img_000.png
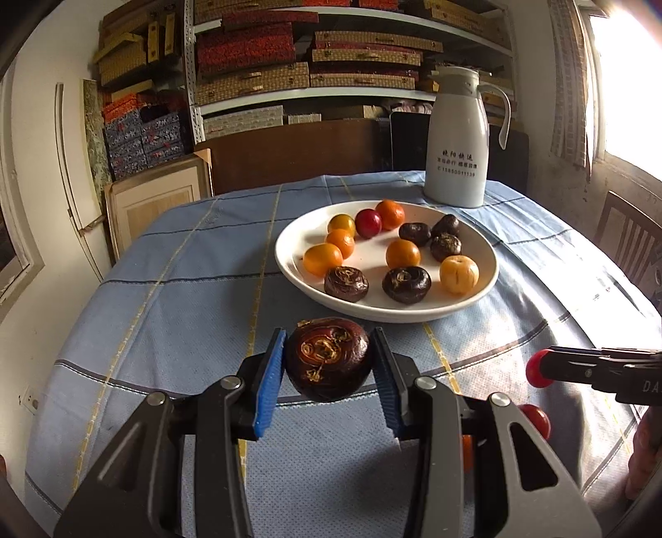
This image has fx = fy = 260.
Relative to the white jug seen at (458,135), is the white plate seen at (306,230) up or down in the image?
down
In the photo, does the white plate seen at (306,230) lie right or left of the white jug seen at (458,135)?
left
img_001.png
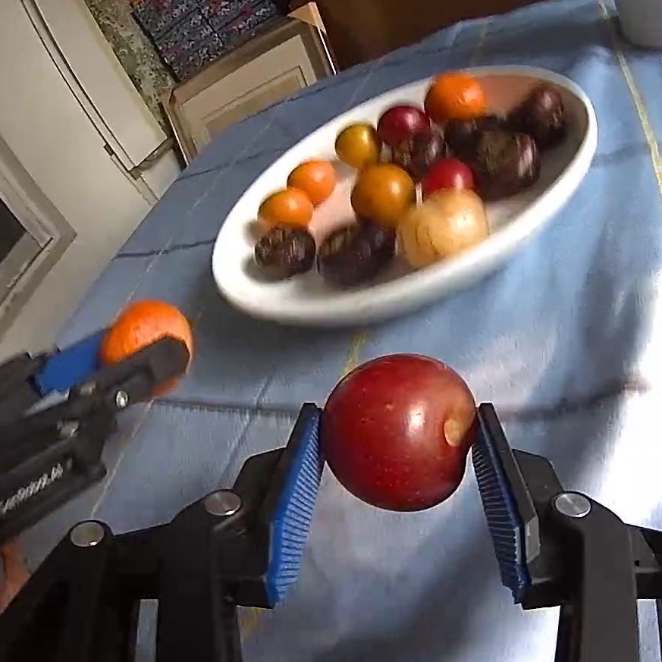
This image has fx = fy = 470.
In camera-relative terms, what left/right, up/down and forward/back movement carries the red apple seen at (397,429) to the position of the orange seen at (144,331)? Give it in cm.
left 10.7 cm / up 1.6 cm / forward 7.2 cm
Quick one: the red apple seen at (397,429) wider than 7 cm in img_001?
no
